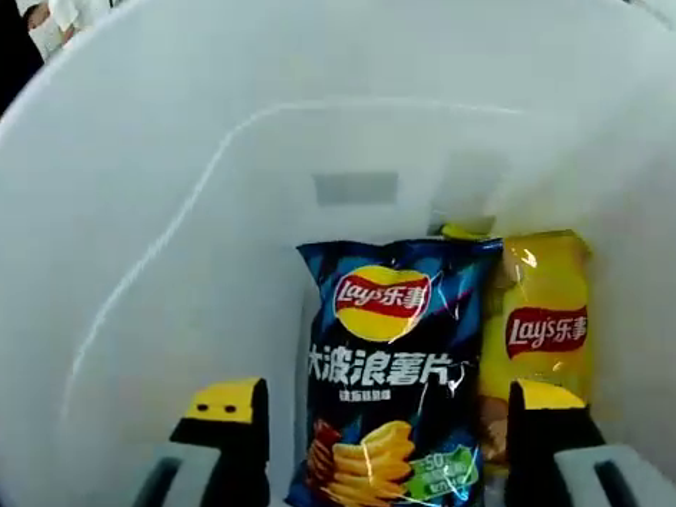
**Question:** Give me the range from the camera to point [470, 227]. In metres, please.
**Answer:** 0.195 m

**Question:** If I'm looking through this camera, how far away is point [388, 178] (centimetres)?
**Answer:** 16.5 cm

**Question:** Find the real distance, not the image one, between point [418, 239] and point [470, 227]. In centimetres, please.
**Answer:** 4.3 cm

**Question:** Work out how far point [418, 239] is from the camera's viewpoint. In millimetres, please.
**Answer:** 184 mm

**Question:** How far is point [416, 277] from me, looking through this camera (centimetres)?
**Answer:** 16.4 cm

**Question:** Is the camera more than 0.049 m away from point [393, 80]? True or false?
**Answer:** True

